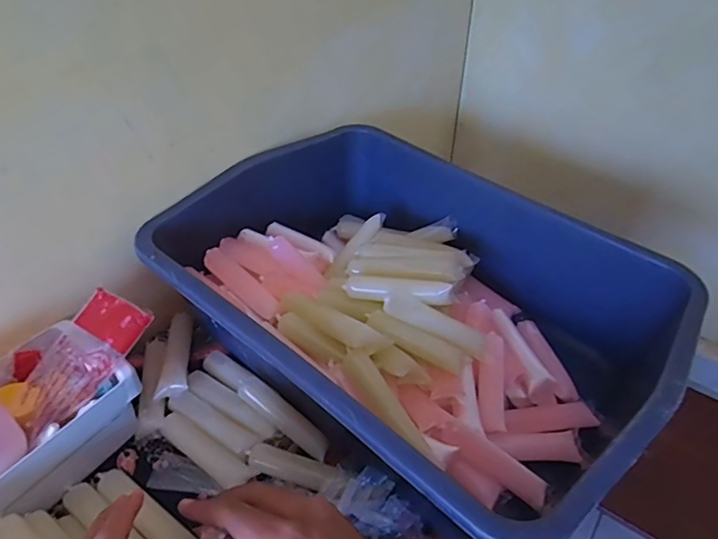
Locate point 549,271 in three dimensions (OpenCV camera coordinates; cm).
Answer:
(22.1, 0.2, 62.0)

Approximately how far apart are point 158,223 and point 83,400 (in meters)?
0.184

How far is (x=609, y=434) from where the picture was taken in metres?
0.532

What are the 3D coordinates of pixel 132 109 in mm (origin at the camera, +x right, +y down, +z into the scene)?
(-219, -155, 516)

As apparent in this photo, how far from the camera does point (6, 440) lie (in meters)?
0.436

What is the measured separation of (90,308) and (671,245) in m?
0.893

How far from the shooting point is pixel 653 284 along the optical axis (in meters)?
0.520

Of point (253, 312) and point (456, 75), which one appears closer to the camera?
point (253, 312)

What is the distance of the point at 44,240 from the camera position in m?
0.480

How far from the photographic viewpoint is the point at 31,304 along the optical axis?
489 mm

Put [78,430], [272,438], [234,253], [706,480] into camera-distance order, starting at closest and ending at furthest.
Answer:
1. [78,430]
2. [272,438]
3. [234,253]
4. [706,480]

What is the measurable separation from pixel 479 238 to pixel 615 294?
17.5 centimetres

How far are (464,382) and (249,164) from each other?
0.352 m

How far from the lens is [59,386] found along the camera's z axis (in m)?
0.469

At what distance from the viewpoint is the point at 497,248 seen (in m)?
0.663

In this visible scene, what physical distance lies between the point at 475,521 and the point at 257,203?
0.444 meters

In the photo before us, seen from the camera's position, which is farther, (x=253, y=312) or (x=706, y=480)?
(x=706, y=480)

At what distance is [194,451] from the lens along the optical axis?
512 millimetres

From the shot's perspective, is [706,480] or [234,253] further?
[706,480]

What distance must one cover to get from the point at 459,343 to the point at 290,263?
20.2cm

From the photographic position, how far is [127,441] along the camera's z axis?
1.727 feet

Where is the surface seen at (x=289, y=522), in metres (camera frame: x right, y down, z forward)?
(-0.043, 0.154, 0.326)

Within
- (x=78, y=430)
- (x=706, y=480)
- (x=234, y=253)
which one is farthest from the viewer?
(x=706, y=480)
